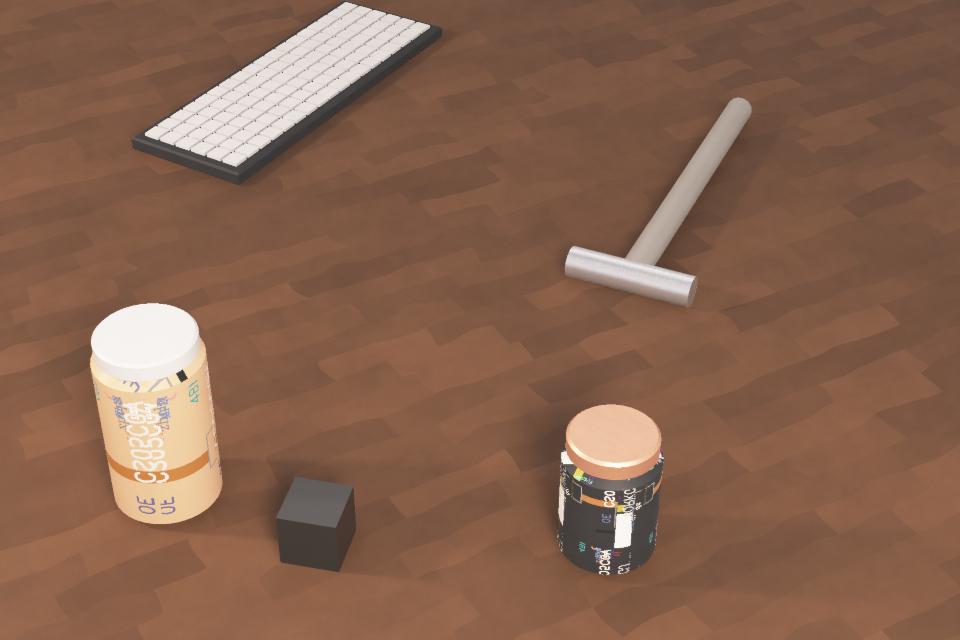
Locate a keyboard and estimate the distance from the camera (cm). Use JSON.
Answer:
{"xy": [286, 92], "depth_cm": 159.5}

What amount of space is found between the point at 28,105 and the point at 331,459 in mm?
639

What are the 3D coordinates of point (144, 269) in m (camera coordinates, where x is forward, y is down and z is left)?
(1.375, -0.044, 0.292)

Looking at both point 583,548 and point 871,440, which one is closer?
point 583,548

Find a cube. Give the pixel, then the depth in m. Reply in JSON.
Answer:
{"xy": [316, 524], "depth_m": 1.063}

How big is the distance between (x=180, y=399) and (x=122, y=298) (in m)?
0.309

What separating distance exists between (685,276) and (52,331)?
0.526m

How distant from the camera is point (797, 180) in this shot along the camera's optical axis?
4.907ft

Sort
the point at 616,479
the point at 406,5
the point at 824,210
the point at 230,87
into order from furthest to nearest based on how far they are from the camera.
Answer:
the point at 406,5 → the point at 230,87 → the point at 824,210 → the point at 616,479

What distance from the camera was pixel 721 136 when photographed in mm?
1513

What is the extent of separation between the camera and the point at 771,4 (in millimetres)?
1800

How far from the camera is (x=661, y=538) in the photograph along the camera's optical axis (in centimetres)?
111.3

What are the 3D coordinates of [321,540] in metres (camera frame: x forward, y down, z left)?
(1.071, 0.149, 0.107)

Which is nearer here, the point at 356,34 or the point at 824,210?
the point at 824,210

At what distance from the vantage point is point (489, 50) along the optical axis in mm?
1707

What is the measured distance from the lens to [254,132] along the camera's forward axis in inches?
60.35

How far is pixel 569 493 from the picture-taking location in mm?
1053

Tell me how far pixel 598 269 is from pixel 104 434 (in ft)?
1.493

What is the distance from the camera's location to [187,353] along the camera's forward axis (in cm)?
105.0
